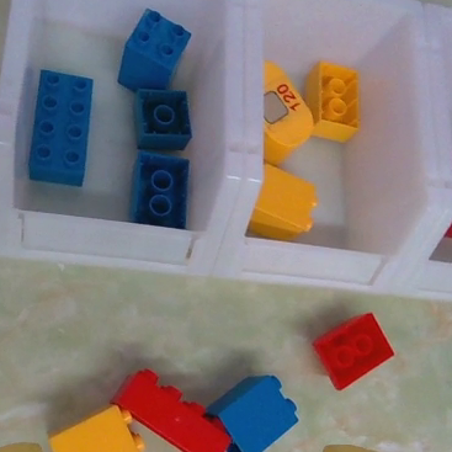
Counting the notched red brick at (174,416) and the blue brick at (253,416), how many lie further right in the image than the blue brick at (253,416): one or none?

none

True or false: from the camera, it is false that the notched red brick at (174,416) is left of the blue brick at (253,416)?

false

